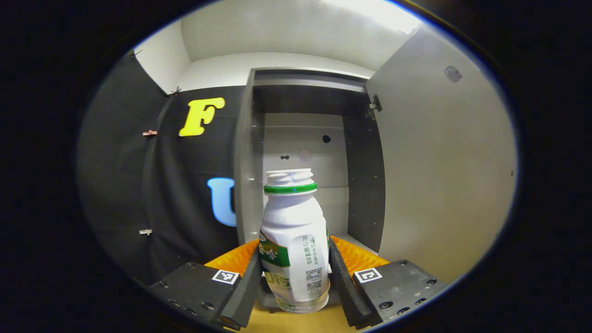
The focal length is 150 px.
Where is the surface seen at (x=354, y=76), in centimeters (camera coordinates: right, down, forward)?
(19.7, -34.3, 37.0)

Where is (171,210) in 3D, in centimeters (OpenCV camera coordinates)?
(-78.2, 30.5, 66.0)

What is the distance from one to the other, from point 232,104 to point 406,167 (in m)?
0.990

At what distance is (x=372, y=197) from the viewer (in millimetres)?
408

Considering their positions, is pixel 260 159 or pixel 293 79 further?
pixel 260 159

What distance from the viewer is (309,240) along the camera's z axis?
0.308ft

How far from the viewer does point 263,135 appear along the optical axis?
0.600 metres

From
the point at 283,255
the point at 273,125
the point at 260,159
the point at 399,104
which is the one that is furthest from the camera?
the point at 273,125

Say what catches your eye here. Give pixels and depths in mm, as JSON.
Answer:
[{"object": "bottle", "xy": [294, 240], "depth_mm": 91}, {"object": "open cabinet", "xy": [305, 152], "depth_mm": 620}]

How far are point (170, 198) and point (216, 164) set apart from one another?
0.424 metres

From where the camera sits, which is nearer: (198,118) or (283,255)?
(283,255)

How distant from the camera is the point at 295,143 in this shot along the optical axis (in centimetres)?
62.2

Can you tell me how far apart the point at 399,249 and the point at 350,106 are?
0.575 m

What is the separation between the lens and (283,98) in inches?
18.72

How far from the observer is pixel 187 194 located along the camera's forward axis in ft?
2.291

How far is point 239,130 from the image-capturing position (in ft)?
1.019

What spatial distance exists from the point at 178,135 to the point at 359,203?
3.633ft

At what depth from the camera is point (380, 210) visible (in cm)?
35.1
